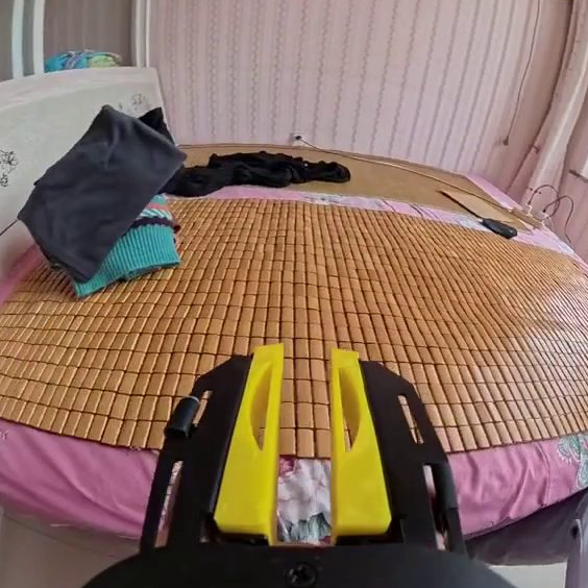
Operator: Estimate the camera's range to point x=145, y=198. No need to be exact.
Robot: 63 cm
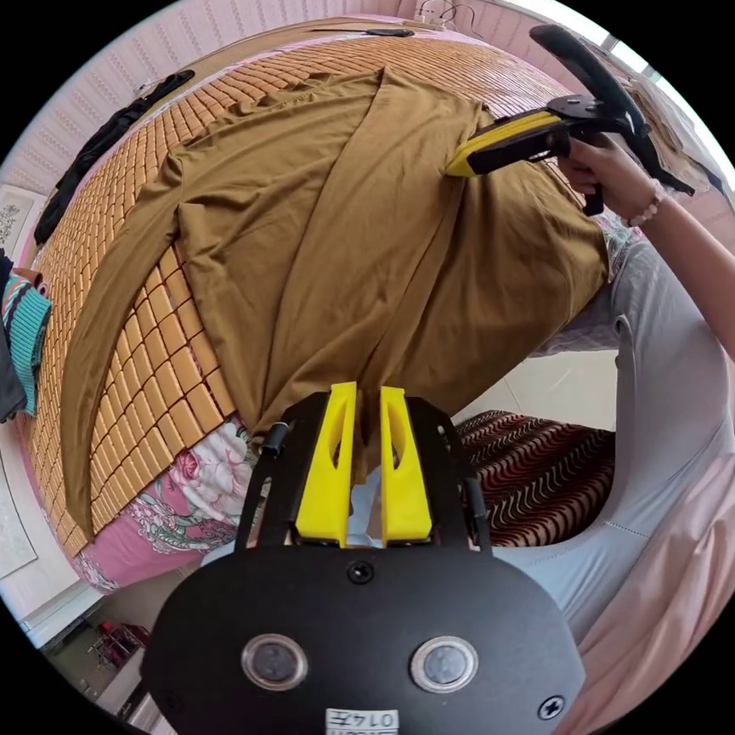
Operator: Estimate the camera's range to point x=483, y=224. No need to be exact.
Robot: 20 cm
